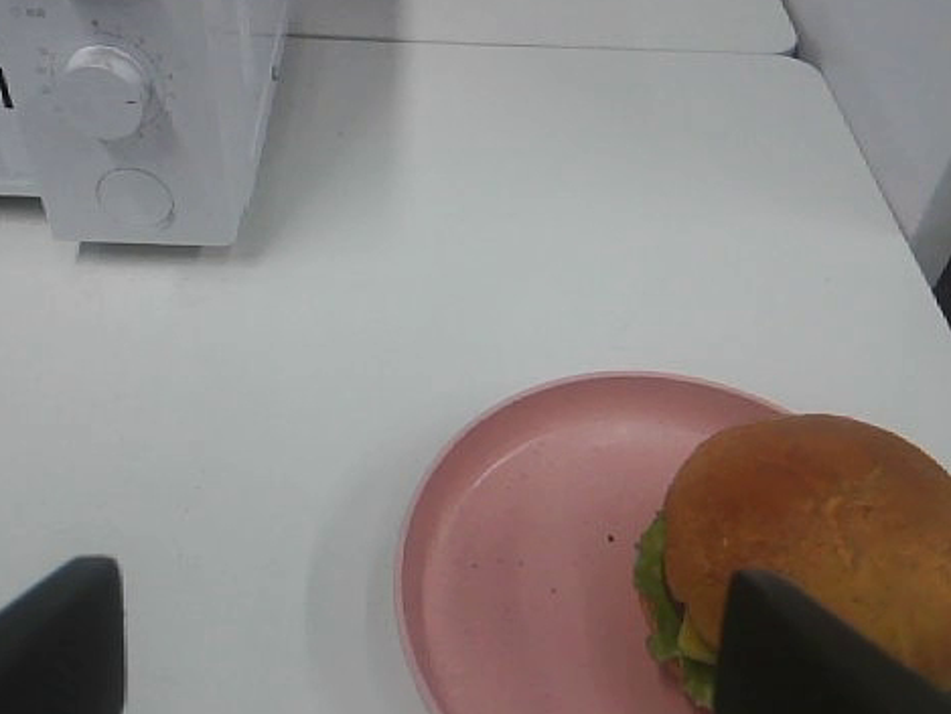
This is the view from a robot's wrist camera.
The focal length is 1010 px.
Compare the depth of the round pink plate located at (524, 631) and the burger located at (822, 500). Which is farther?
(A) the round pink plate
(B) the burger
(A) the round pink plate
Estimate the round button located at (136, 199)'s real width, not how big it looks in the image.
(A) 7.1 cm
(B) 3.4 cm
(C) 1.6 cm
(B) 3.4 cm
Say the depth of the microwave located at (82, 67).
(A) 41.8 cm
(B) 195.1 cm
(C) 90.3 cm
(A) 41.8 cm
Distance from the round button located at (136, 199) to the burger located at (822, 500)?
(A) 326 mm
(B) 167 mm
(A) 326 mm
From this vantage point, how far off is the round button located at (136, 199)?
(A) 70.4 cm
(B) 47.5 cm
(B) 47.5 cm
